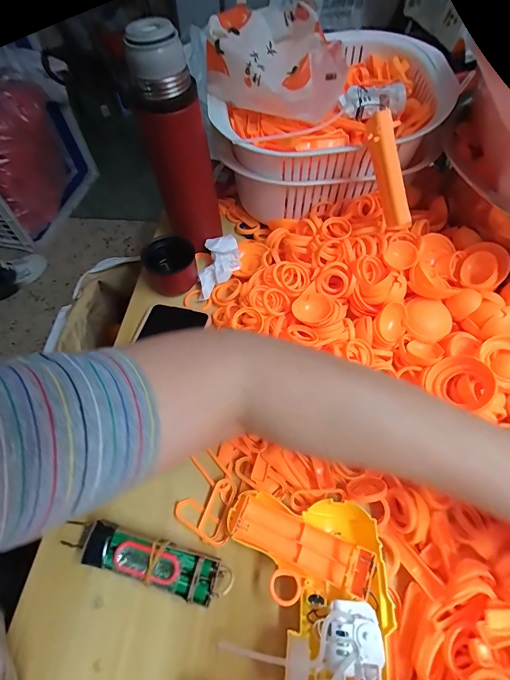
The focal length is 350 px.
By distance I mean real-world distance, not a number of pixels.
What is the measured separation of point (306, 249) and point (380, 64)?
0.930ft

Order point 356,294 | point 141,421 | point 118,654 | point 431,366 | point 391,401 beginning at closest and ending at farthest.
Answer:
1. point 141,421
2. point 391,401
3. point 118,654
4. point 431,366
5. point 356,294

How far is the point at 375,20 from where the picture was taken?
4.023ft

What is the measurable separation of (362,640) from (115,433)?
22.4cm

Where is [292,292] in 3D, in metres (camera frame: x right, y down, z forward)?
(0.043, -0.054, 0.392)

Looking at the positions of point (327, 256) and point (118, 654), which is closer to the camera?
point (118, 654)

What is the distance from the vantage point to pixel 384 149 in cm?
34.0

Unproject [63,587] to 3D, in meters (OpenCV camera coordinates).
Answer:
(-0.158, 0.204, 0.286)

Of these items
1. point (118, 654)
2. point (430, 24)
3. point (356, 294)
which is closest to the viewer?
point (118, 654)

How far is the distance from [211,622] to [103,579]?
95mm

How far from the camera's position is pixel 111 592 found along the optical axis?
28.3 centimetres

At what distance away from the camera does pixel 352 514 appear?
303 mm

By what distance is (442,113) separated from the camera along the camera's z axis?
0.386 metres

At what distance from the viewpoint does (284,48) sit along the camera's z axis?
0.399m

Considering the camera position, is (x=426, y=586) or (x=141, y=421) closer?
(x=141, y=421)

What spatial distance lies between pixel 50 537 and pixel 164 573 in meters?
0.106

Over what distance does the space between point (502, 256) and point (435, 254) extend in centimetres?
6.6

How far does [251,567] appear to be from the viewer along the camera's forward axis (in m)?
0.293

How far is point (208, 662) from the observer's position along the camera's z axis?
26.1 cm

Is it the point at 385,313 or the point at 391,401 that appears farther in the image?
the point at 385,313

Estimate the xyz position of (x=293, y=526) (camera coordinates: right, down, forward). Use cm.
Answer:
(3.2, 15.7, 29.1)

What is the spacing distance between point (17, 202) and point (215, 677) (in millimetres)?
1881

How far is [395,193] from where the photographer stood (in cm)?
34.9
